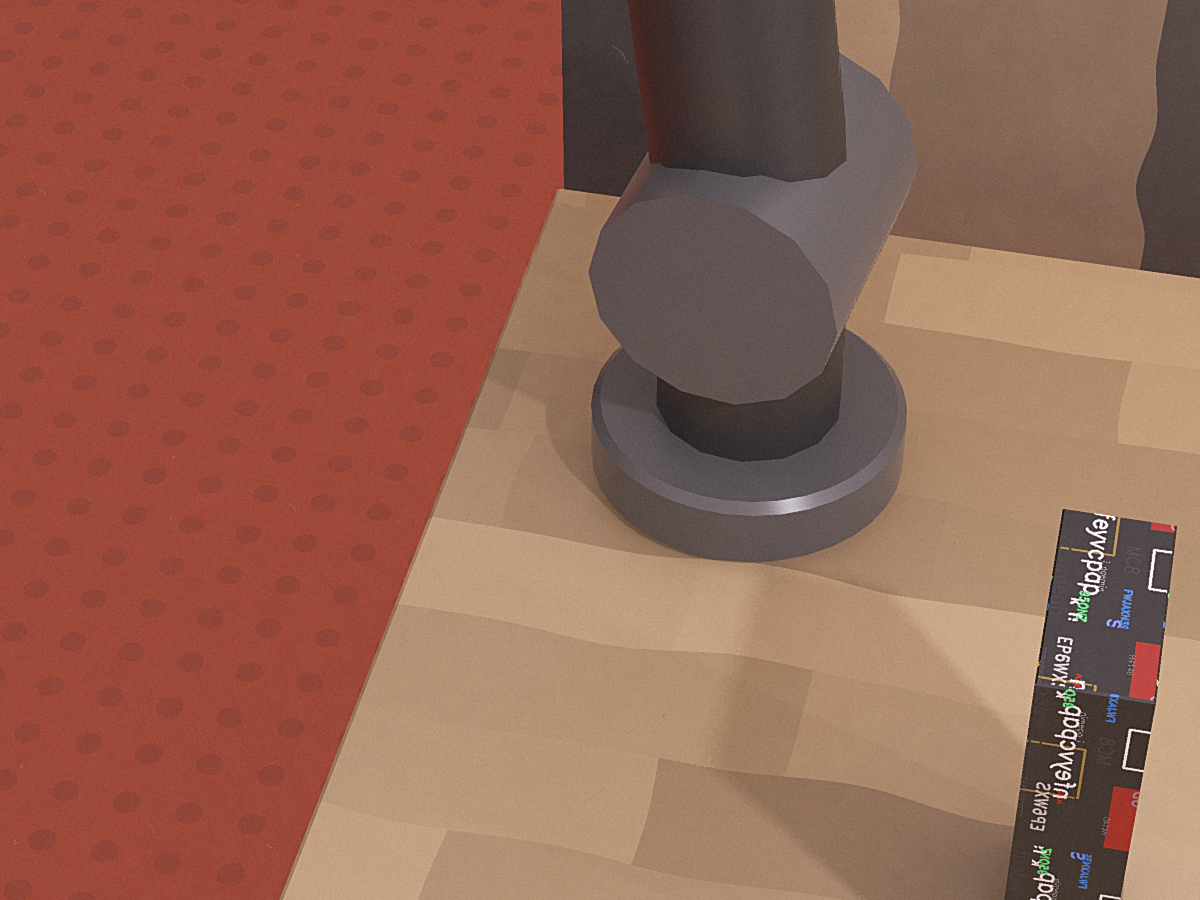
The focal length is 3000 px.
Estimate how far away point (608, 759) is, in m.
1.183
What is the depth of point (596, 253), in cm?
118.6
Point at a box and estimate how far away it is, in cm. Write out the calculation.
Location: (1091, 708)
Edges: (1032, 704), (1152, 721)
Span in the image = √((1152 - 1032)² + (721 - 704)²) = 121 px
Physical span ≈ 3.9 cm
Depth = focal length × physical span / span in the image = 3000 × 3.9 / 121 = 96.7 cm
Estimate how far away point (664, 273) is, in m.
1.180
